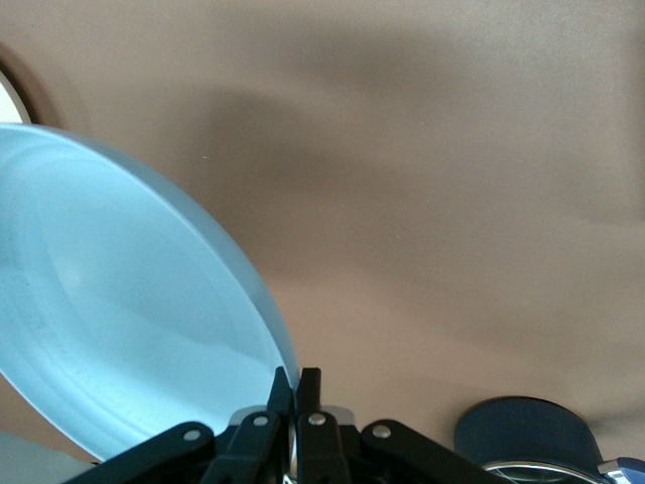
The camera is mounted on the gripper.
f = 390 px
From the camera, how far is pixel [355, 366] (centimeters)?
Maybe 49.1 centimeters.
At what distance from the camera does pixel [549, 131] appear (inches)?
Roughly 12.5 inches.
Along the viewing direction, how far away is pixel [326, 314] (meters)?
I'd say 0.462 meters.
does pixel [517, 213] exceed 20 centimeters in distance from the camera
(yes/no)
Yes.
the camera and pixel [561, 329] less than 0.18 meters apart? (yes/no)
No.
